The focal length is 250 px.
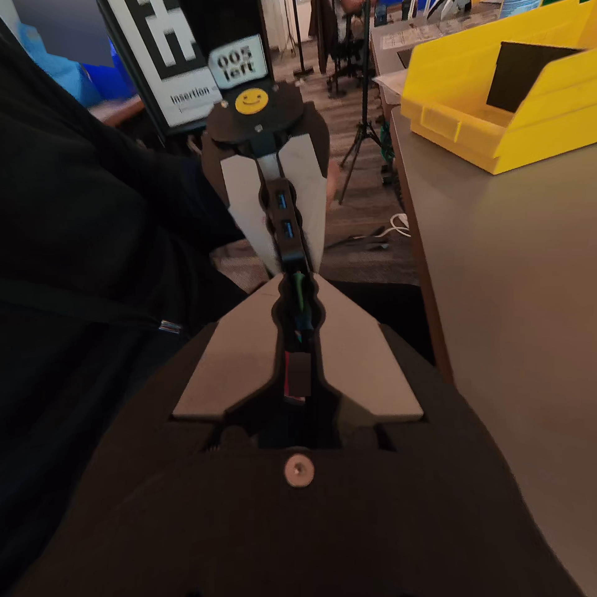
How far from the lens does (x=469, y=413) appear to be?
65 millimetres

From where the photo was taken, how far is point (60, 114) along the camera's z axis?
23.0 centimetres

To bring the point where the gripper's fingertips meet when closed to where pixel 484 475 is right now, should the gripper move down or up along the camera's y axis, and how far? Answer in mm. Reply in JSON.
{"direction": "down", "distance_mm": 51}

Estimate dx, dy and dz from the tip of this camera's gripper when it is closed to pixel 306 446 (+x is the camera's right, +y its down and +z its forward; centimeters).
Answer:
(0.9, 17.6, 12.2)

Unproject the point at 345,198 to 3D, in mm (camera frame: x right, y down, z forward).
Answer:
(324, -681, 1710)

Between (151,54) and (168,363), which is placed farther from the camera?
(151,54)

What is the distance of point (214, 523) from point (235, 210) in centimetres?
15.9

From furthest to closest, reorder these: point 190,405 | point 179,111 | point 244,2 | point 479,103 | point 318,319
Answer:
1. point 179,111
2. point 479,103
3. point 244,2
4. point 318,319
5. point 190,405

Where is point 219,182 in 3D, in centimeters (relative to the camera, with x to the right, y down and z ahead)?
(-5.5, -8.0, 17.4)

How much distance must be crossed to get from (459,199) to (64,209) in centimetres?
37.0

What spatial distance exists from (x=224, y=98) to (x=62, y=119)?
16.1 cm

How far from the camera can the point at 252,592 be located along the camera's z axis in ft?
0.120

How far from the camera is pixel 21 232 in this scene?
0.515ft

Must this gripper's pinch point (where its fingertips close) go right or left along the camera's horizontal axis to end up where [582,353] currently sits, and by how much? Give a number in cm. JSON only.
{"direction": "right", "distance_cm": 18.6}

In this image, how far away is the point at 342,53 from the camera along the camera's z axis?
3229mm

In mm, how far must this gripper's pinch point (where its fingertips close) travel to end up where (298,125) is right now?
113

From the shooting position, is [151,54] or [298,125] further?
[151,54]

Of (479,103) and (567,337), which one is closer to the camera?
(567,337)

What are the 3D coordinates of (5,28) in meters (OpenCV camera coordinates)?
(-0.242, -0.222, 0.207)

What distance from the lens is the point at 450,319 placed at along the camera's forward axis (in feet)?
0.640

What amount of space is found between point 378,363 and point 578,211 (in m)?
0.309

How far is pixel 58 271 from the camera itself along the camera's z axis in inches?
6.52

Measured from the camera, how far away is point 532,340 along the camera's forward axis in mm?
174

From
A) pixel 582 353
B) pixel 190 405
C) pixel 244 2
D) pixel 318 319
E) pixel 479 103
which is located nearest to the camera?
pixel 190 405

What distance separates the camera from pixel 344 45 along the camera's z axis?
3159mm

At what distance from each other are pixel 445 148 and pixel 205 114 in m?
0.463

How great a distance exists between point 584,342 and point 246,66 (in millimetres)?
300
